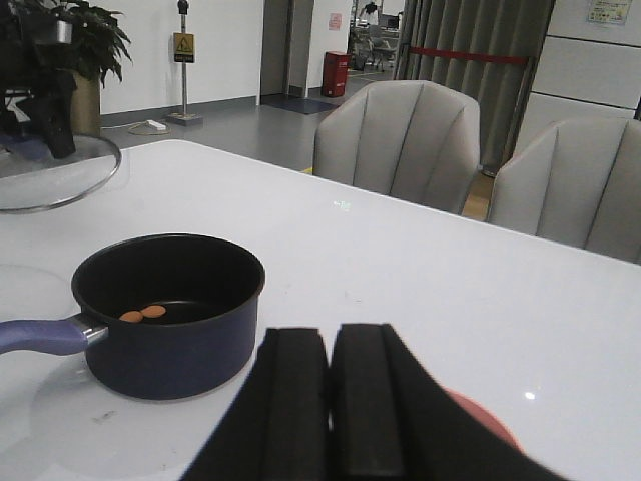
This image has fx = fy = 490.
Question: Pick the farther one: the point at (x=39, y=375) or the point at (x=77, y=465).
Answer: The point at (x=39, y=375).

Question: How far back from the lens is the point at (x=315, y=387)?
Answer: 11.0 cm.

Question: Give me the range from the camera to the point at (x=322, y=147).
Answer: 143.9 cm.

